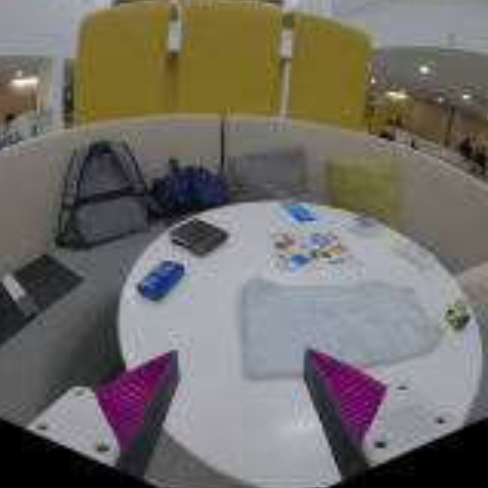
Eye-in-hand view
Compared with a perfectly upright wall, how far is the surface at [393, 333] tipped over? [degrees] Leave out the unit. 88
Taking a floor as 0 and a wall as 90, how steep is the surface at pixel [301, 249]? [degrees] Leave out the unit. 2
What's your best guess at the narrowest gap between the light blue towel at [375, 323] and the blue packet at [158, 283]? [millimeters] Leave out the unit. 128
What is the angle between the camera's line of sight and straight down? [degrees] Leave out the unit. 59
